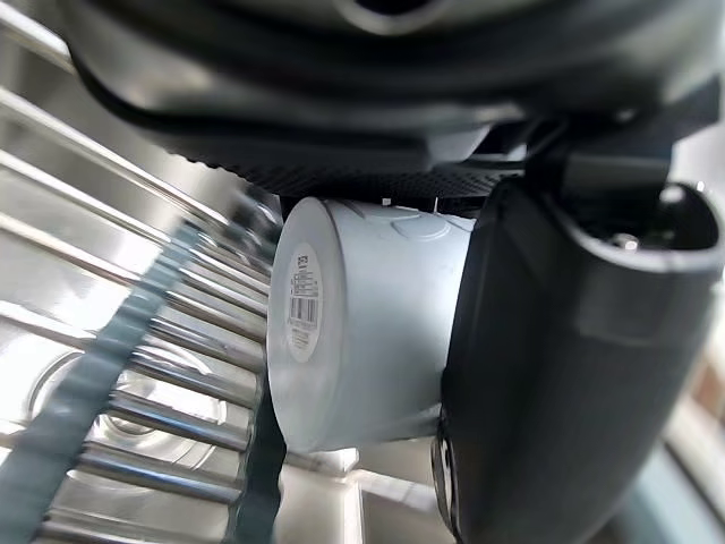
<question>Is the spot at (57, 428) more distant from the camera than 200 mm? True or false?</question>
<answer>False</answer>
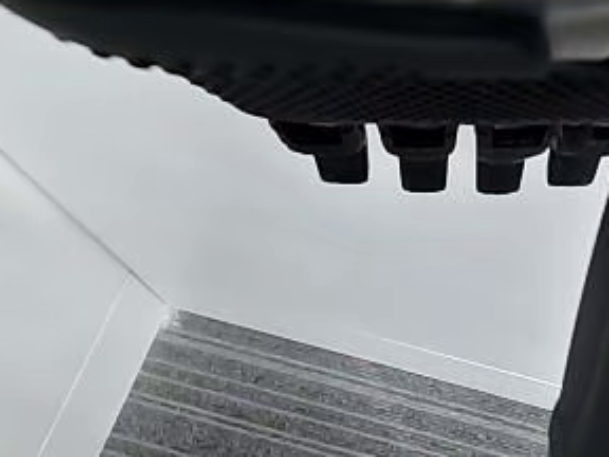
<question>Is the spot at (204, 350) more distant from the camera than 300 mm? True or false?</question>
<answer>True</answer>
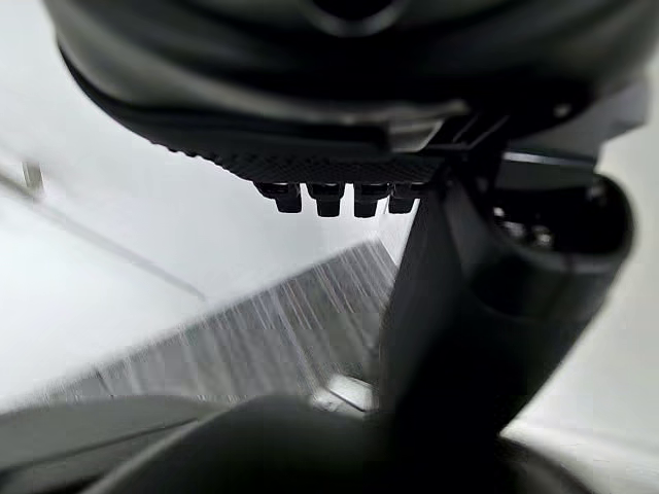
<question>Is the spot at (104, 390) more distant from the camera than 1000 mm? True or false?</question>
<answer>False</answer>
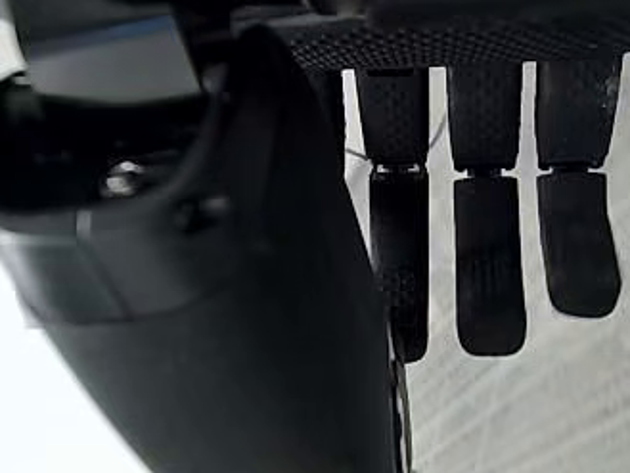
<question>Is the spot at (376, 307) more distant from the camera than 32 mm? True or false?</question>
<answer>True</answer>
